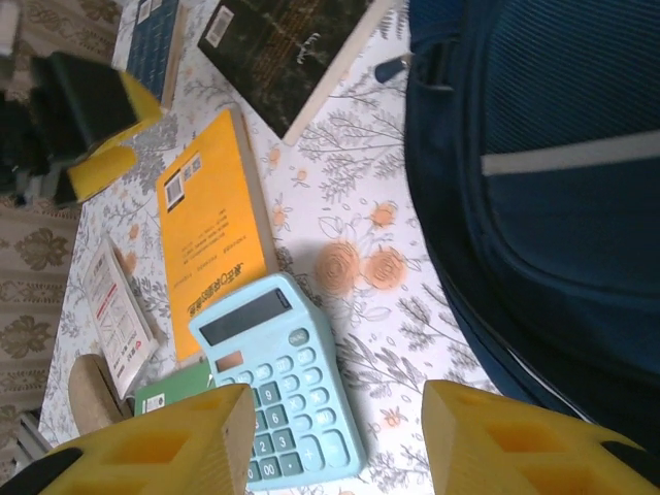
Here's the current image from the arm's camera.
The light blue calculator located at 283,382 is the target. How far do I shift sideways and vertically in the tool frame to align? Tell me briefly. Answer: The gripper should go 36 millimetres left and 138 millimetres down.
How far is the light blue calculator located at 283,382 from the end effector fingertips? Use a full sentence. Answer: The separation between the fingertips and the light blue calculator located at 283,382 measures 208 millimetres.
